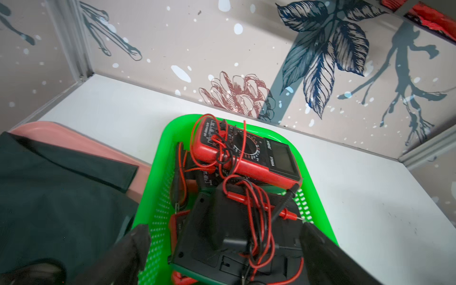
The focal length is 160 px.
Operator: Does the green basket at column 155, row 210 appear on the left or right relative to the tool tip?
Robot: Left
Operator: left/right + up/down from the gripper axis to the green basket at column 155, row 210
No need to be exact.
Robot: Left: 3 in, down: 3 in
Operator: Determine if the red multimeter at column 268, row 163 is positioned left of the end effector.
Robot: Nope
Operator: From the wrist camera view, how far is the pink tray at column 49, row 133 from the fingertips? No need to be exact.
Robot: Approx. 15 in
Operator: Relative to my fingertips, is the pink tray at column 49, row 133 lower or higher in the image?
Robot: Higher
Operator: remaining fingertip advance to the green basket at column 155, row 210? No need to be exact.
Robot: Approx. 3 in
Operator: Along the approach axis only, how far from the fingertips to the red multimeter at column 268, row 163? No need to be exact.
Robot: Approx. 6 in
